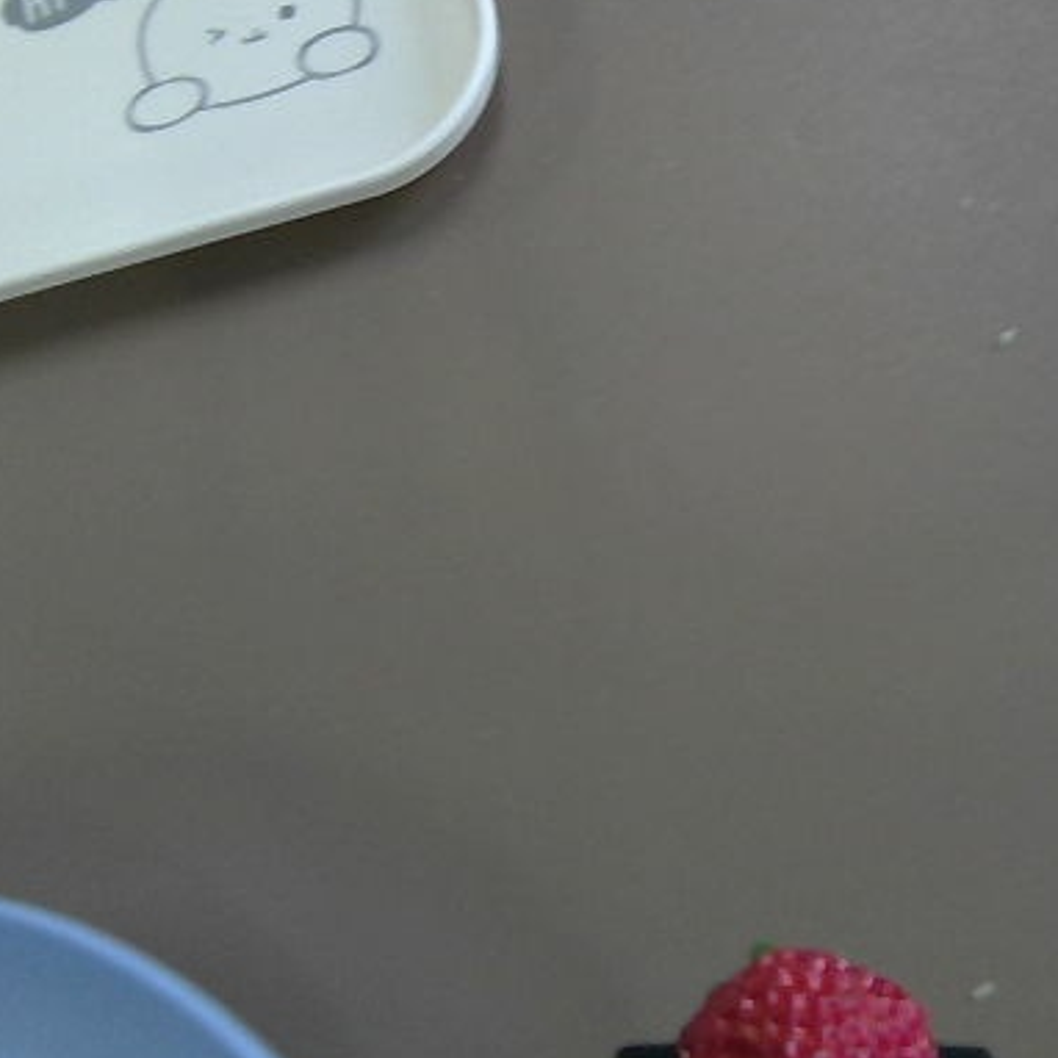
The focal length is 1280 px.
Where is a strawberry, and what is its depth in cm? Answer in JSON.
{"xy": [796, 1020], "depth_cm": 14.0}
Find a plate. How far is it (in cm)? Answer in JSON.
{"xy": [139, 9], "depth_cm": 29.8}
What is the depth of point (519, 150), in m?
0.273
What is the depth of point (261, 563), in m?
0.257
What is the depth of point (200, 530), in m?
0.261
